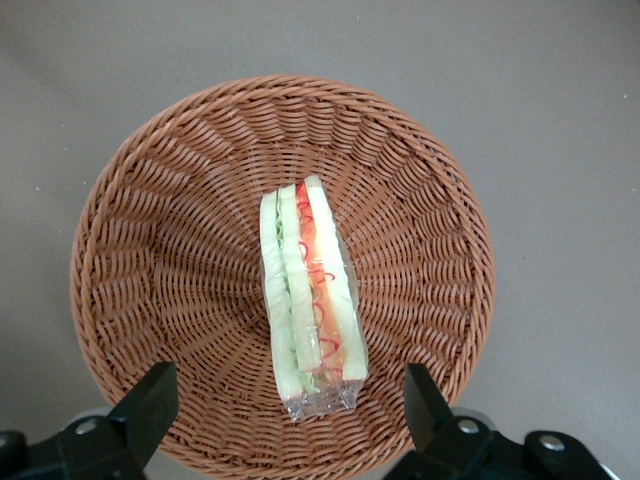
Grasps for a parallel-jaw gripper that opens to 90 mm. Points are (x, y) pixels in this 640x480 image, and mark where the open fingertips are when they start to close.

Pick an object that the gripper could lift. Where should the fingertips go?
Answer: [[250, 319], [374, 306]]

